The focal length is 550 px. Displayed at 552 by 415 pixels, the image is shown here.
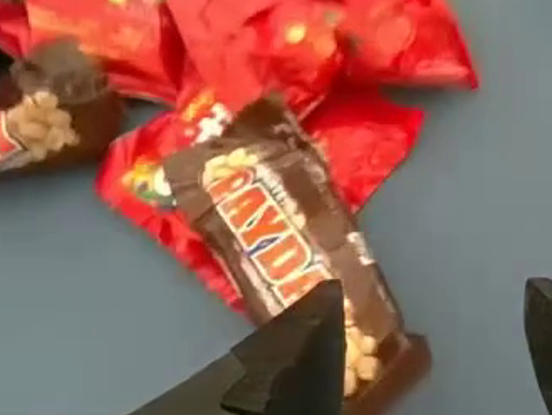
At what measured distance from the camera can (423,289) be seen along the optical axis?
0.151 meters

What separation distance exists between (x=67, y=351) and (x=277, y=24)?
0.359 ft

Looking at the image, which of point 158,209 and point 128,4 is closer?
point 158,209

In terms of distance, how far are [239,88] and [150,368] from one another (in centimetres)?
8.5

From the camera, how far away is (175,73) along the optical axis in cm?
19.4

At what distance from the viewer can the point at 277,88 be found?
0.549 ft

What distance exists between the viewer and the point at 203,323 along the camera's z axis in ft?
0.511

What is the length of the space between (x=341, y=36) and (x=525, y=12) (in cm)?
8.4

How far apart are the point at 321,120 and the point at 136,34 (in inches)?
2.71

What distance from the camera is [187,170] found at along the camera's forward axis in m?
0.166

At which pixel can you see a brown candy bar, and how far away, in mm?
[281,261], 141 mm

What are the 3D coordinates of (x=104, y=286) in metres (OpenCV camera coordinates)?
(-0.047, 0.022, 0.165)

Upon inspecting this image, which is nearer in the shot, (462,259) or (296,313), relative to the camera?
(296,313)

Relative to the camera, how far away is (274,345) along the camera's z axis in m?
0.077

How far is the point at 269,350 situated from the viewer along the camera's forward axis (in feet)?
0.249

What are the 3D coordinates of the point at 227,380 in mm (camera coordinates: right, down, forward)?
(-6, 21, 68)

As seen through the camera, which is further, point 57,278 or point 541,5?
point 541,5

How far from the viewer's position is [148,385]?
0.493 feet
